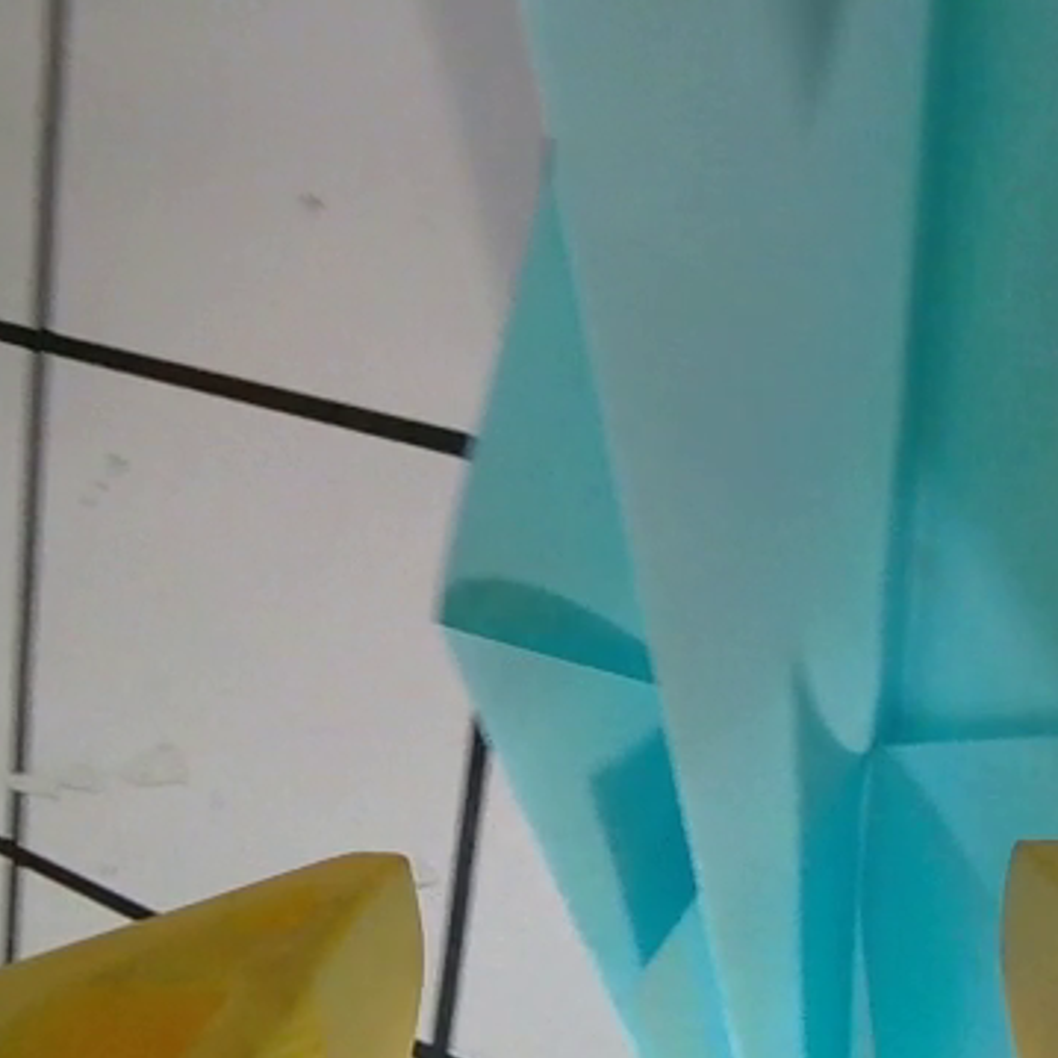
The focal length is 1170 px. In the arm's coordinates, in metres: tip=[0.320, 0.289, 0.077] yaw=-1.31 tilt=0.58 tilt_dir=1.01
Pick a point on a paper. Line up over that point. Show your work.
Paper: pixel (959, 579)
Where the gripper would land: (864, 754)
Offset right in the image: about 0.010 m
Offset up in the image: about 0.021 m
Image right, in the arm's axes = (cos(yaw), sin(yaw)) = (cos(-1.31), sin(-1.31)) = (0.258, -0.966)
Image up, in the arm's axes = (-sin(yaw), cos(yaw)) = (0.966, 0.258)
Move = offset right * image right + offset up * image up = 0.010 * (0.258, -0.966) + 0.021 * (0.966, 0.258) = (0.023, -0.004) m
New position = tip + move = (0.320, 0.289) + (0.023, -0.004) = (0.343, 0.285) m
Distance to move = sqrt(0.023^2 + (-0.004)^2) = 0.023 m
Lined up before moving (within 0.02 m)? 0.023 >= 0.02, so no
